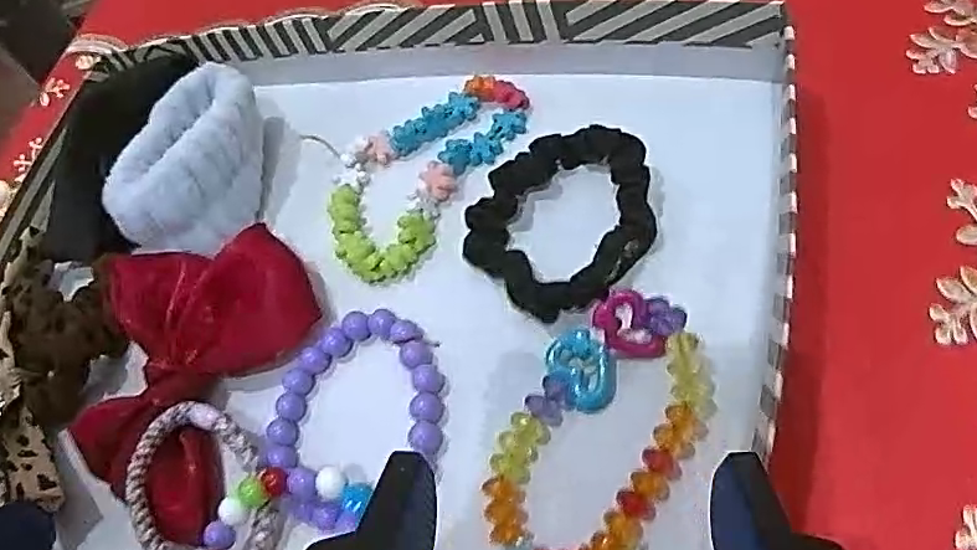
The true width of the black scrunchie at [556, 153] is 6.2 centimetres.
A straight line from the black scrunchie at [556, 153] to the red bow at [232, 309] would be 12.1 centimetres long.
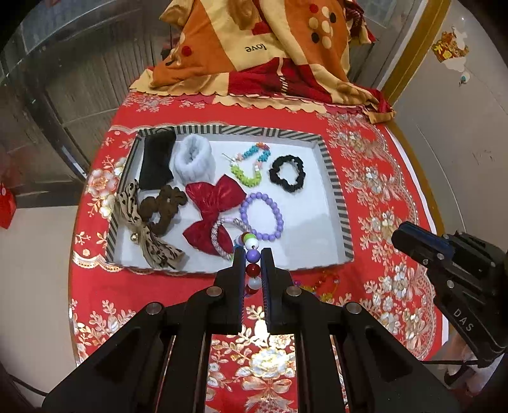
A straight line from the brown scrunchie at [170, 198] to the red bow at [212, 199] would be 6.1 centimetres long.
